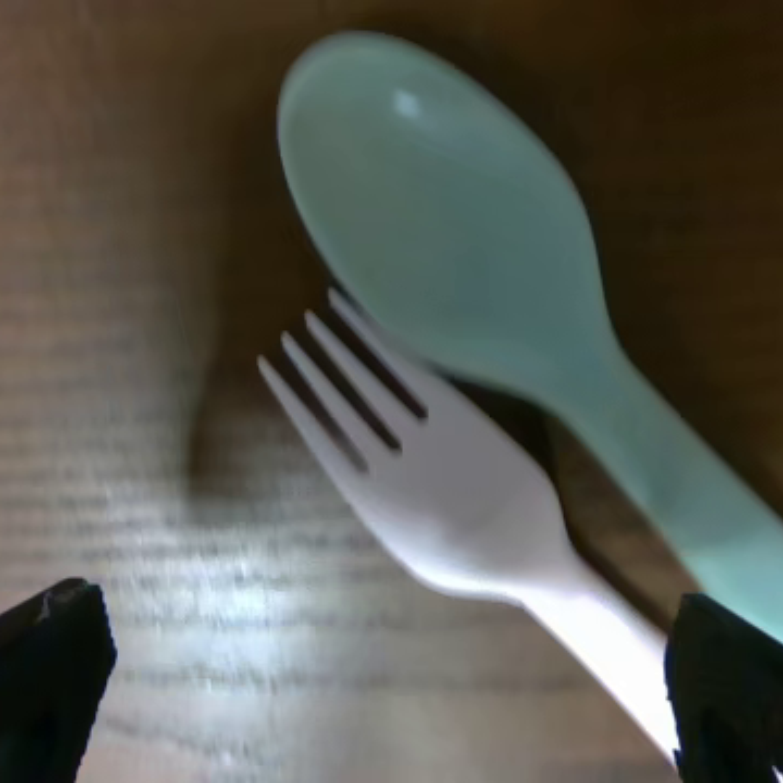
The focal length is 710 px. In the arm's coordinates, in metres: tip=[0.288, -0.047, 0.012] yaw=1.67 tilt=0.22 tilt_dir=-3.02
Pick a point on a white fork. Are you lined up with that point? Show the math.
White fork: at (455, 501)
Going straight down, the gripper lands at: (379, 562)
Offset right in the image ≈ 0.012 m
Offset up in the image ≈ 0.014 m
Image right, in the arm's axes = (cos(yaw), sin(yaw)) = (cos(1.67), sin(1.67)) = (-0.099, 0.995)
Image up, in the arm's axes = (-sin(yaw), cos(yaw)) = (-0.995, -0.099)
Move = offset right × image right + offset up × image up = 0.012 × (-0.099, 0.995) + 0.014 × (-0.995, -0.099) = (-0.015, 0.011) m
New position = tip + move = (0.288, -0.047) + (-0.015, 0.011) = (0.273, -0.036) m
Length of the move = √((-0.015)² + 0.011²) = 0.019 m
Lined up (within 0.02 m)? 0.019 < 0.02, so yes
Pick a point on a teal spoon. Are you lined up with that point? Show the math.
Teal spoon: at (436, 196)
Going straight down, the gripper lands at: (379, 562)
Offset right in the image ≈ 0.008 m
Offset up in the image ≈ 0.060 m
Image right, in the arm's axes = (cos(yaw), sin(yaw)) = (cos(1.67), sin(1.67)) = (-0.099, 0.995)
Image up, in the arm's axes = (-sin(yaw), cos(yaw)) = (-0.995, -0.099)
Move = offset right × image right + offset up × image up = 0.008 × (-0.099, 0.995) + 0.060 × (-0.995, -0.099) = (-0.060, 0.002) m
New position = tip + move = (0.288, -0.047) + (-0.060, 0.002) = (0.228, -0.045) m
Length of the move = √((-0.060)² + 0.002²) = 0.060 m
Lined up (within 0.02 m)? 0.060 ≥ 0.02, so no
